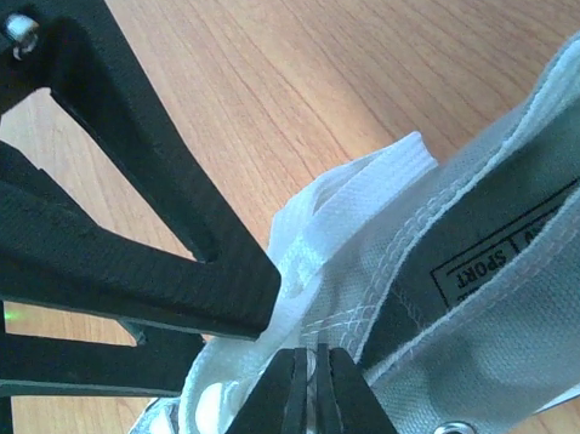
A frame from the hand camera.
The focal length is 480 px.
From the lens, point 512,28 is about 15.8 centimetres away.
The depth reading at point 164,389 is 11.0 centimetres.
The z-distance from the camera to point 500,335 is 9.2 centimetres.
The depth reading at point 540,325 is 8.9 centimetres.
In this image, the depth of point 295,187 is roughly 21.1 centimetres.
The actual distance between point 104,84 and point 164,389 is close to 6.8 centimetres.
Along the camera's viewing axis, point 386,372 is 10.1 centimetres out.
